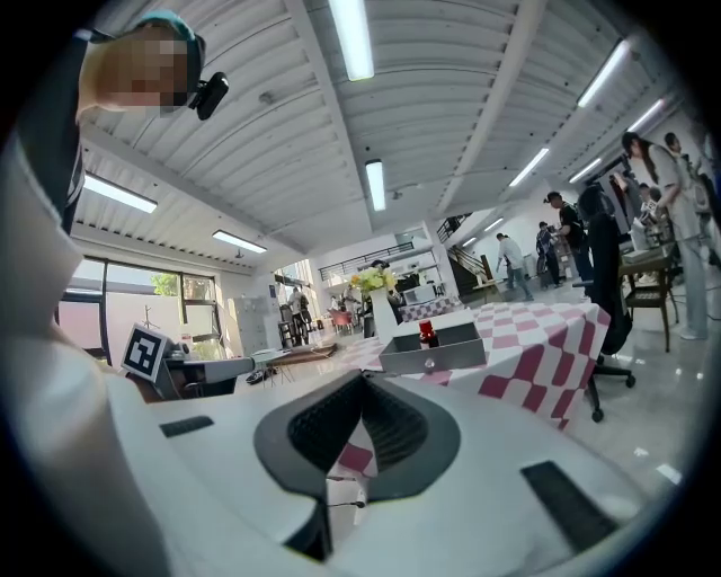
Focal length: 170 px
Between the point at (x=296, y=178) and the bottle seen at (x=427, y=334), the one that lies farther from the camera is the point at (x=296, y=178).
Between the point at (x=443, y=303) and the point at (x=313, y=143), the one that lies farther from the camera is the point at (x=443, y=303).
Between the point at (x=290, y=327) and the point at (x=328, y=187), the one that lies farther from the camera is the point at (x=290, y=327).
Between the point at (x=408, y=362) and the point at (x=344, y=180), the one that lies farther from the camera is the point at (x=344, y=180).
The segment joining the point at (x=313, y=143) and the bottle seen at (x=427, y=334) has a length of 2.3 m.
